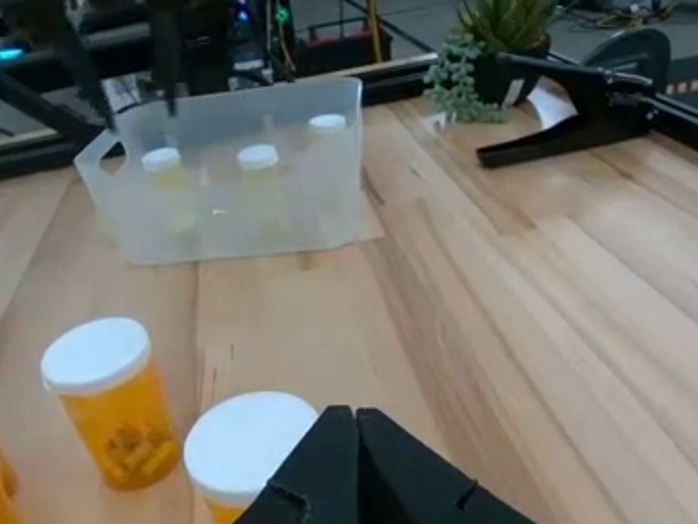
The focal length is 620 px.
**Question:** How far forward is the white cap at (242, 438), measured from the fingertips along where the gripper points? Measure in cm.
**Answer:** 8 cm

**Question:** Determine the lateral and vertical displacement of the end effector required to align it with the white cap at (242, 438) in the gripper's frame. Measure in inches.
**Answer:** 1 in to the left; 2 in down

